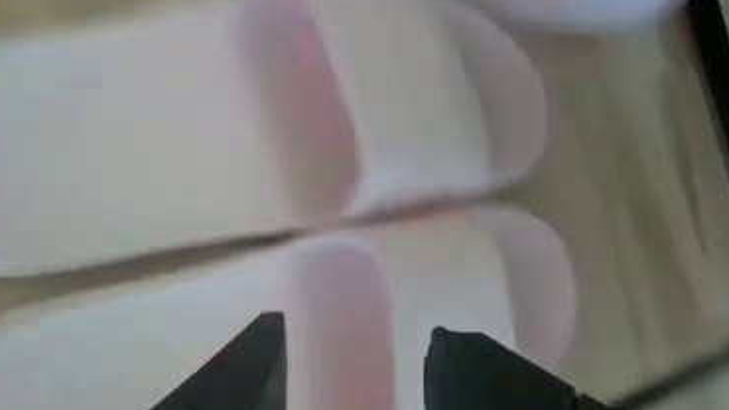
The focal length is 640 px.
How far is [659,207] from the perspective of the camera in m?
0.358

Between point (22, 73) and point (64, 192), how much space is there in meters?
0.041

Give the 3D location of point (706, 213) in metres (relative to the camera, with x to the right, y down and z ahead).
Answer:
(0.188, 0.005, 0.376)

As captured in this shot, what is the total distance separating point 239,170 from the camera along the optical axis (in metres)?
0.230

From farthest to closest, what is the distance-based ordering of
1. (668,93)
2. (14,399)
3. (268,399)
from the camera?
(668,93)
(14,399)
(268,399)

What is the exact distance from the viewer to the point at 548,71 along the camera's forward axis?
33.6 cm

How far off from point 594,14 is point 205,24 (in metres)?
0.190

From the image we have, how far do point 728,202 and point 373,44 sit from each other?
0.863 feet

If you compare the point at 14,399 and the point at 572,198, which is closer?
the point at 14,399

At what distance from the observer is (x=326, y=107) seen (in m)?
0.237

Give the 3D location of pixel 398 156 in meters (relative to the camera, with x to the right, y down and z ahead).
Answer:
(0.011, -0.016, 0.217)

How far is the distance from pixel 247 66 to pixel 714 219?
0.282 meters

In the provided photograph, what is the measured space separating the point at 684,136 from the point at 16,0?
0.344 metres

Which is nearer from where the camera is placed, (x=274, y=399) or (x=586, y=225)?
(x=274, y=399)

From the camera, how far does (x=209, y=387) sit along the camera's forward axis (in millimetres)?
73

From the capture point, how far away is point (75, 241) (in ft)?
0.654

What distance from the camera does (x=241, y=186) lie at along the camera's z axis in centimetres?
22.9

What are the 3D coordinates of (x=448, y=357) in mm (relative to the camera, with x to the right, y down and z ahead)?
(11, 22, 91)

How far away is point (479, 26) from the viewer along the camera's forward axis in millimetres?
291

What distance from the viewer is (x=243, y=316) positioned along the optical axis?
218 millimetres

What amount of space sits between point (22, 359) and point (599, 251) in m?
0.268

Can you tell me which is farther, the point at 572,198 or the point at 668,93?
the point at 668,93

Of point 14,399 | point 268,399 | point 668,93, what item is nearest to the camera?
point 268,399
